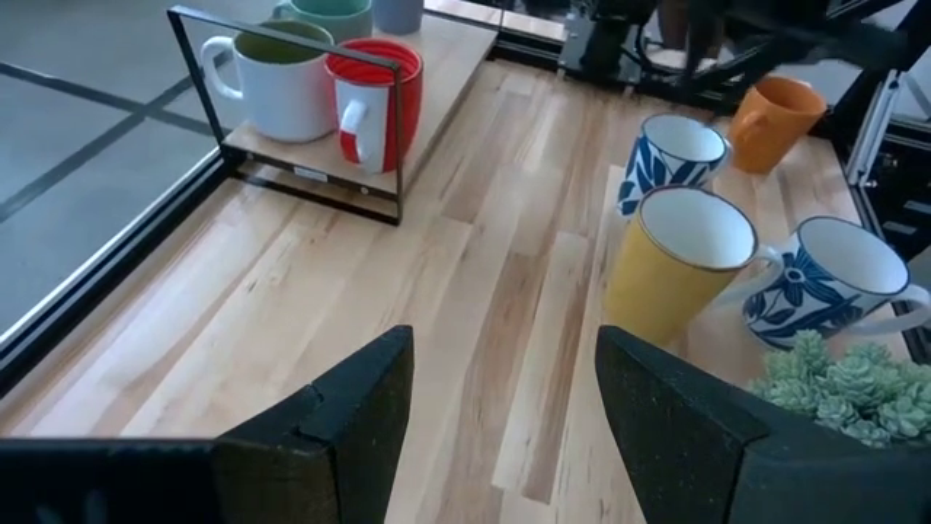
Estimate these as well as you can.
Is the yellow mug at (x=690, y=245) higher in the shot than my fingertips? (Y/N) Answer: Y.
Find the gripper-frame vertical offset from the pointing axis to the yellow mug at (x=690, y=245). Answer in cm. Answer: The up/down offset of the yellow mug at (x=690, y=245) from the tool axis, in the gripper's own frame, is 6.2 cm down.
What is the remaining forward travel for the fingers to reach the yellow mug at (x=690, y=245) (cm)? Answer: Something like 27.7 cm.
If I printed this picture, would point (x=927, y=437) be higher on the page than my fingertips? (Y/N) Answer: N.
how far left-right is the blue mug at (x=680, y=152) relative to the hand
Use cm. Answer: Close to 20.3 cm to the right.
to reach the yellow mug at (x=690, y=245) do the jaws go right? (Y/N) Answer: Y.
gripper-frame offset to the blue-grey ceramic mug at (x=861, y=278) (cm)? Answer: Shift 31.8 cm to the right, 8.8 cm down and 26.8 cm forward.
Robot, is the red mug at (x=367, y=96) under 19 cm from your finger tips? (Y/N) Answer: N.
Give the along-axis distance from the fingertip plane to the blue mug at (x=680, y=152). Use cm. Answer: The blue mug at (x=680, y=152): 39.2 cm.
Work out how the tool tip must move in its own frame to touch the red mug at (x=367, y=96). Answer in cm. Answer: The hand-frame displacement from the fingertips to the red mug at (x=367, y=96) is 9.6 cm to the left, 5.4 cm up and 32.1 cm forward.
